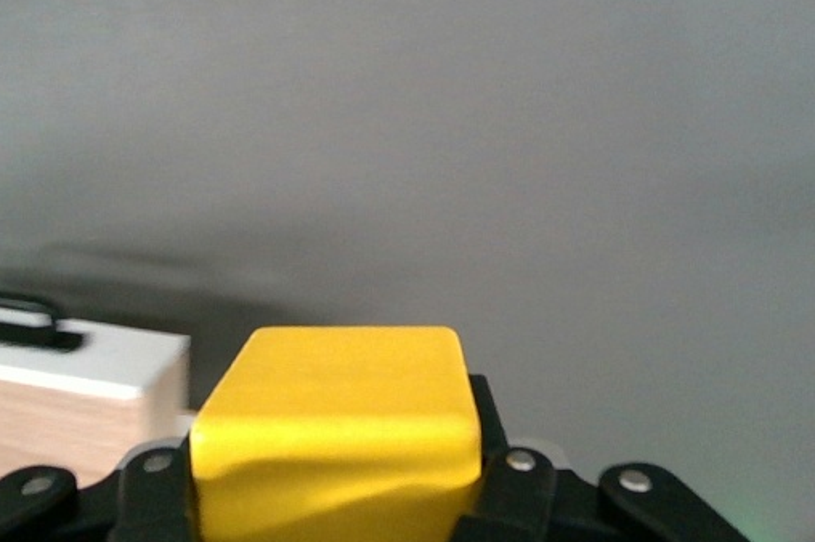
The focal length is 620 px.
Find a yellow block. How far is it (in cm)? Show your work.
Location: (337, 449)
Opposite edges: (191, 453), (480, 453)
Size in the image = 480 - 191 = 289 px
Physical size ~ 5.1 cm
Distance from the camera = focal length * physical size / size in the image = 620 * 5.1 / 289 = 10.9 cm
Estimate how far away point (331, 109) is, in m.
0.541
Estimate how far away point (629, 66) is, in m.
0.510
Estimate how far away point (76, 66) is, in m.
0.549
